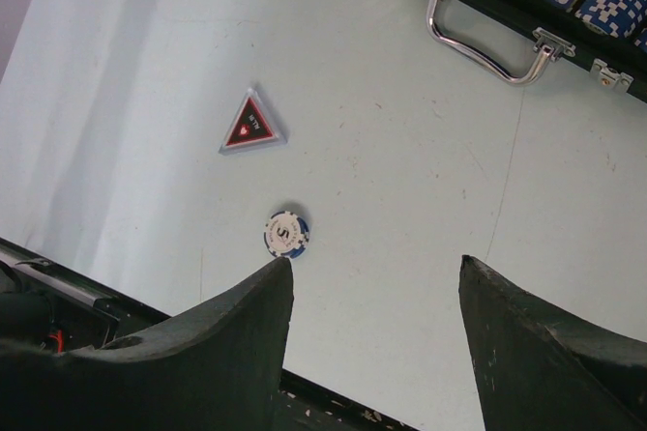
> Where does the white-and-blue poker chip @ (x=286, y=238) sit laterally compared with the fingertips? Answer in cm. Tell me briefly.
Just about 7.9 cm to the left.
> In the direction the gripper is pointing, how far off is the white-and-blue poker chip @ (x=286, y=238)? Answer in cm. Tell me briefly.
Close to 13.7 cm.
